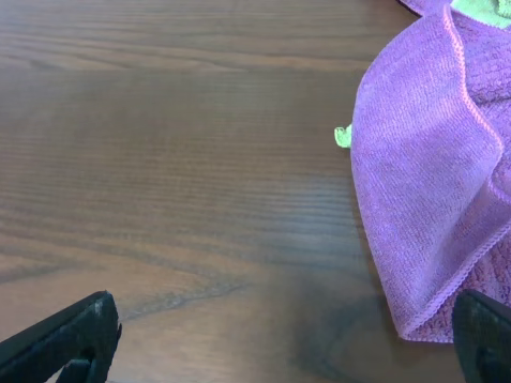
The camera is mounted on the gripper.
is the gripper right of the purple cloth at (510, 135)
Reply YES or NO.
NO
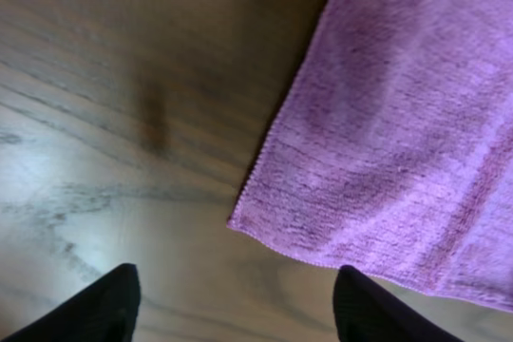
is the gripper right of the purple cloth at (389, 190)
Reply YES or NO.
NO
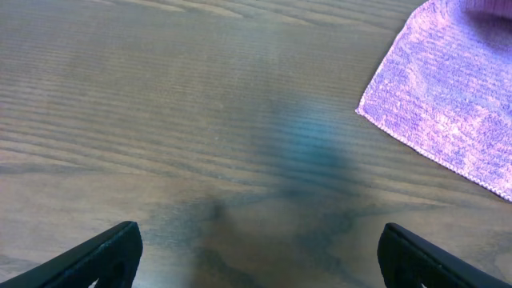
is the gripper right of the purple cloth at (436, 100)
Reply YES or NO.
NO
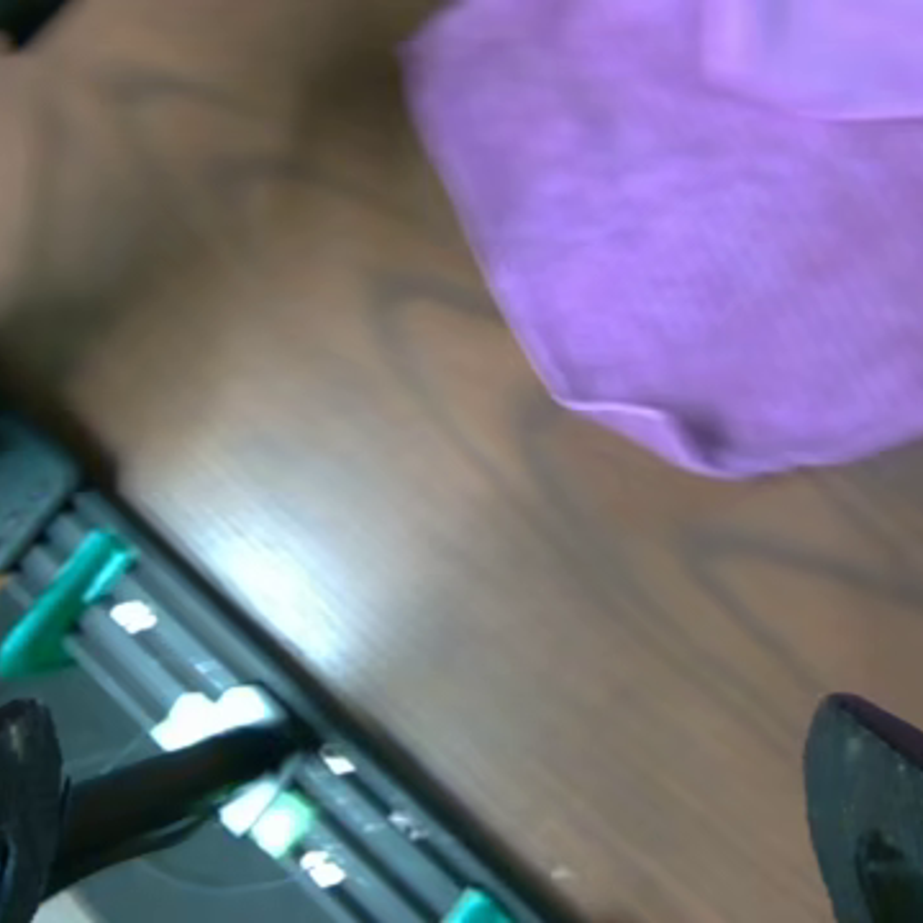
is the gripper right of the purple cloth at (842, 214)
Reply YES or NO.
NO
